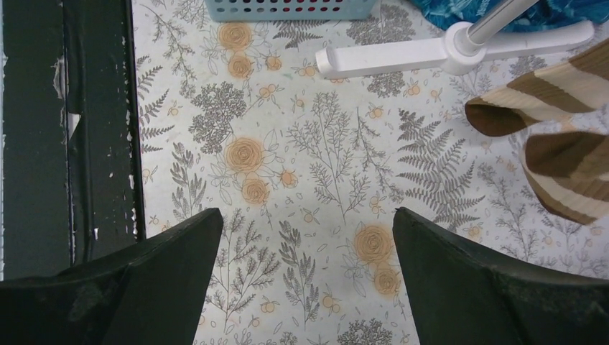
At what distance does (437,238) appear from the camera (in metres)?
0.10

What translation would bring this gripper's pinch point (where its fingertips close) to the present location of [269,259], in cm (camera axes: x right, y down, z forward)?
(-3.9, 6.8, 17.4)

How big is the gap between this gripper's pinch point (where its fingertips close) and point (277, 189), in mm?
192

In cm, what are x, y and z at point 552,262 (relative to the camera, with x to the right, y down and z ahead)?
(28.8, 10.2, 36.1)

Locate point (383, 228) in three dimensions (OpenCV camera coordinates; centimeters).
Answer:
(8.4, 5.9, 34.4)

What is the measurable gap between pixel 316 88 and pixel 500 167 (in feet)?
0.80

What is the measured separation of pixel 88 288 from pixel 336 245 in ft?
0.95

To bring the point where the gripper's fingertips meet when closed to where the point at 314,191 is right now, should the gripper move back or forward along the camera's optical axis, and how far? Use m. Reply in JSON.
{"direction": "forward", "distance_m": 0.194}

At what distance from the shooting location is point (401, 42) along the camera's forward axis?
0.37 meters

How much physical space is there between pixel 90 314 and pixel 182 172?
28.4 cm

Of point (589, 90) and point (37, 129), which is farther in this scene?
point (37, 129)

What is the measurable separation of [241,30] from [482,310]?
379mm

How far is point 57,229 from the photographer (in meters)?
0.30

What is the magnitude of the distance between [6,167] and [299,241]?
303mm

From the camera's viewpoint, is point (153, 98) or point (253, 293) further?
point (153, 98)

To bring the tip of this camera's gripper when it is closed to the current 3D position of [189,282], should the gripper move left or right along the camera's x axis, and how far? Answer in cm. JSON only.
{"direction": "left", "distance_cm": 4.1}

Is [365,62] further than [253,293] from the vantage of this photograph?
Yes

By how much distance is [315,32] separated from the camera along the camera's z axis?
1.246ft

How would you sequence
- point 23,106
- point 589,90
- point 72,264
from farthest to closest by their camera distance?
point 23,106, point 72,264, point 589,90

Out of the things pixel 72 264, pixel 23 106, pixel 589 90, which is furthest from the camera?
pixel 23 106

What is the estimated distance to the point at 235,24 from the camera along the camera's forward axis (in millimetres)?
369

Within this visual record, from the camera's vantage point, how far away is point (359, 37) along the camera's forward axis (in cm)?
38.6

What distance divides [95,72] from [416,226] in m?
0.38

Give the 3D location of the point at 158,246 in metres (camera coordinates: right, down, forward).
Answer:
(-0.045, 0.022, 0.094)

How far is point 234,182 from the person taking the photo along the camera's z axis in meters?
0.33

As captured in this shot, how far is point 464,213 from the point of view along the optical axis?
1.178 feet

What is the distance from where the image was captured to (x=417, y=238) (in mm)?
116
